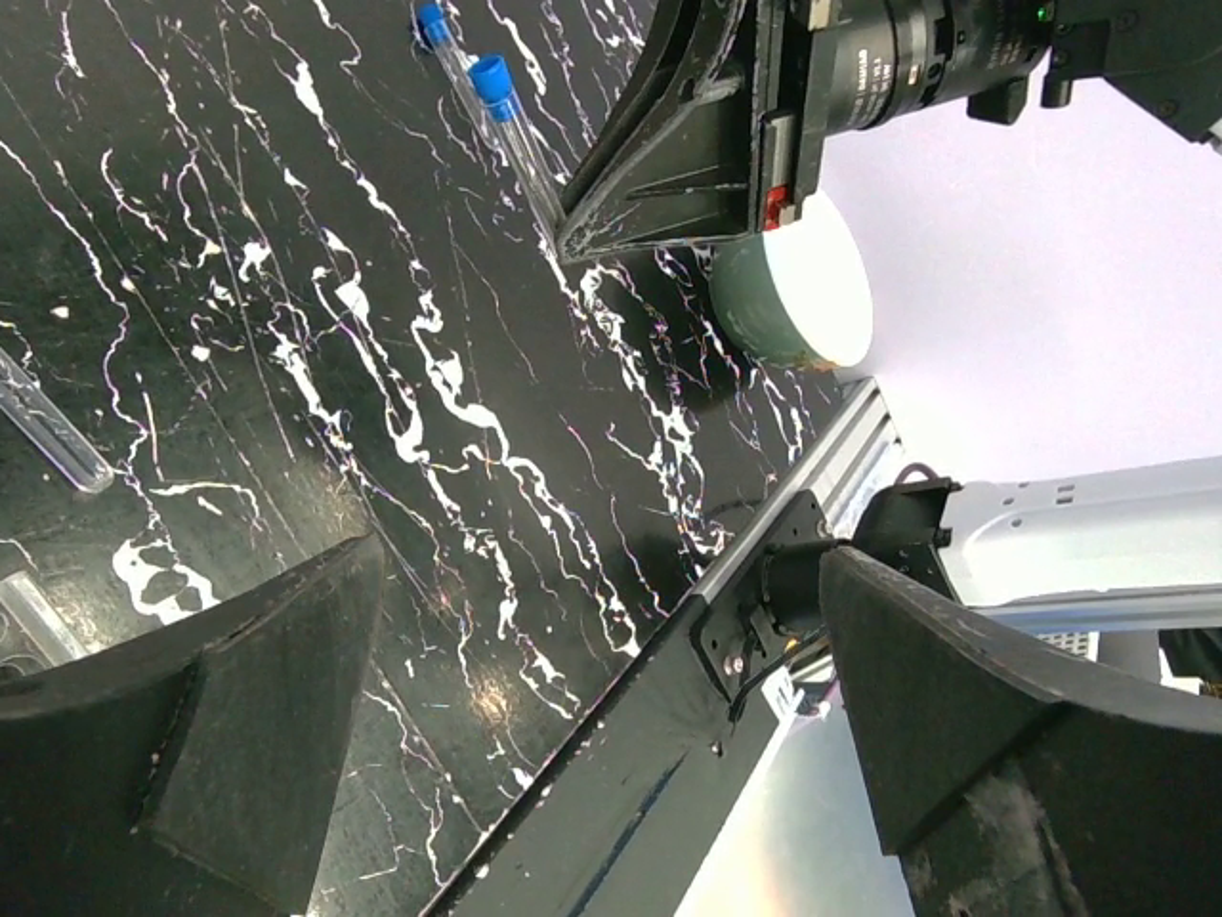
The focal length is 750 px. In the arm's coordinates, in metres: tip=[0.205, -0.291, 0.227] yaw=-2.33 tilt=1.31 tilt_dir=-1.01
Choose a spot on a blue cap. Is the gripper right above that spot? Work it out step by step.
Blue cap: pixel (489, 71)
Spot straight below the gripper: (228, 640)
Error right in the picture: about -0.002 m
Error up in the picture: about 0.175 m
Picture right, in the arm's axes = (cos(yaw), sin(yaw)) = (cos(-2.33), sin(-2.33)) = (-0.688, -0.725)
Picture up, in the arm's axes = (-sin(yaw), cos(yaw)) = (0.725, -0.688)
Move = error right * picture right + error up * picture up = -0.002 * (-0.688, -0.725) + 0.175 * (0.725, -0.688) = (0.128, -0.119) m
Goal = tip + move = (0.205, -0.291) + (0.128, -0.119) = (0.333, -0.410) m
Distance to move = sqrt(0.128^2 + (-0.119)^2) = 0.175 m
Lined up (within 0.02 m)? 0.175 >= 0.02, so no
